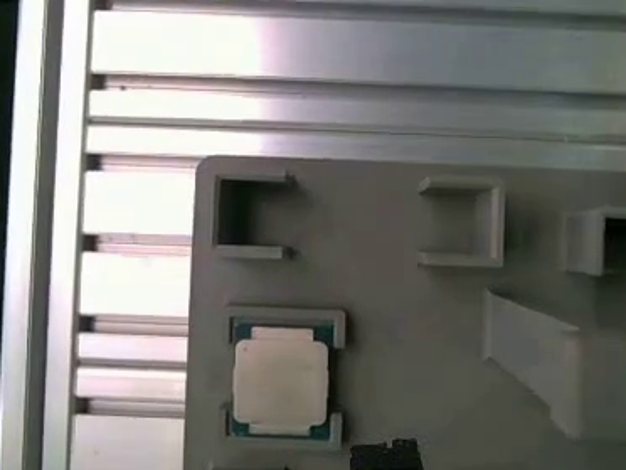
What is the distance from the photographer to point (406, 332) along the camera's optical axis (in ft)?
1.053

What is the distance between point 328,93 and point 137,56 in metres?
0.097

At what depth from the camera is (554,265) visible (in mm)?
318

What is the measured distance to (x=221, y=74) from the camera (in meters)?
0.331

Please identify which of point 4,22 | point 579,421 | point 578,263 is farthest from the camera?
point 4,22

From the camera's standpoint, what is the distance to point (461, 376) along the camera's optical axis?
320 mm

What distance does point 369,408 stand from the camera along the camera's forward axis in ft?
1.057

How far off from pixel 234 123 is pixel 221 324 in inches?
3.86

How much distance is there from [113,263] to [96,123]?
0.070 meters

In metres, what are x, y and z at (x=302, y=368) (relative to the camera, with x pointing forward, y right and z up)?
(0.309, -0.005, -0.061)

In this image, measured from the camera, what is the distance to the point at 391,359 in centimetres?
32.2

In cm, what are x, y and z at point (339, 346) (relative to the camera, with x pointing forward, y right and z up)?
(31.0, 1.2, -5.1)

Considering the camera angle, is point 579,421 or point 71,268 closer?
point 579,421

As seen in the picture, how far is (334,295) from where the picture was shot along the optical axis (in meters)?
0.322

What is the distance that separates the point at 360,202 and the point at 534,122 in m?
0.096

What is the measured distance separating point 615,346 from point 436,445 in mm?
159

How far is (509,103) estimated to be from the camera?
32.5cm

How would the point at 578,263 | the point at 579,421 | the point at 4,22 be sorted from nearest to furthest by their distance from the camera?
the point at 579,421, the point at 578,263, the point at 4,22

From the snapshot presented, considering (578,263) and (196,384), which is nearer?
(578,263)

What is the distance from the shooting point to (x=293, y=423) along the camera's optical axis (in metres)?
0.311

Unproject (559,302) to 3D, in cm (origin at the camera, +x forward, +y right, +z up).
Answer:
(31.8, 11.9, -3.2)

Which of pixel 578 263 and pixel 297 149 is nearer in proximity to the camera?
pixel 578 263

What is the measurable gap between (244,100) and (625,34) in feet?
0.632
